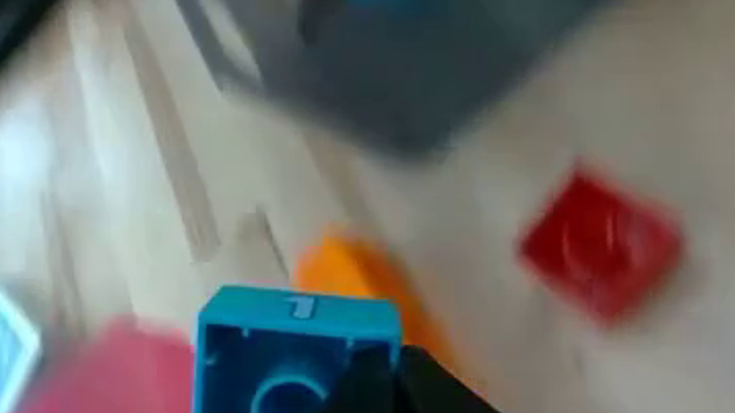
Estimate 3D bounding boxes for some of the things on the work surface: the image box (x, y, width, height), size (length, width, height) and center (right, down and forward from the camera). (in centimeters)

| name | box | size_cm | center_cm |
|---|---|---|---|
| red plastic block | [520, 167, 163, 157] | [3.2, 3.1, 2.1] | [6.6, 1.3, 18.8] |

